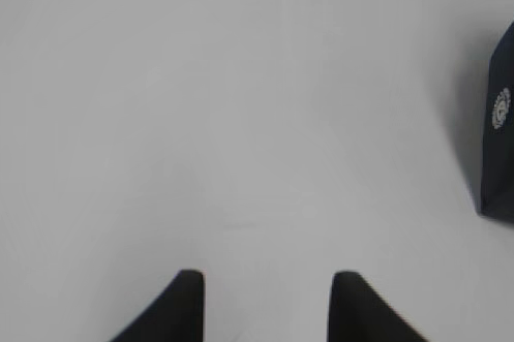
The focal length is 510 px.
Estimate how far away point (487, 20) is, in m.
0.608
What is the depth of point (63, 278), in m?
0.381
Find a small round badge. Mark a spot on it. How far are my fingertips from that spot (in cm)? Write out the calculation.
Where the fingertips would meet: at (267, 308), depth ≈ 12.0 cm
Small round badge: at (502, 106), depth ≈ 41.9 cm
Forward = object depth - fingertip depth = 41.9 - 12.0 = 29.9 cm
Right of the fingertips ≈ 19.8 cm
Down from the fingertips ≈ -7.8 cm
Straight-line distance = √(forward² + right² + down²) = √(29.9² + 19.8² + (-7.8)²) = 36.7 cm
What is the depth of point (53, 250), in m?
0.396
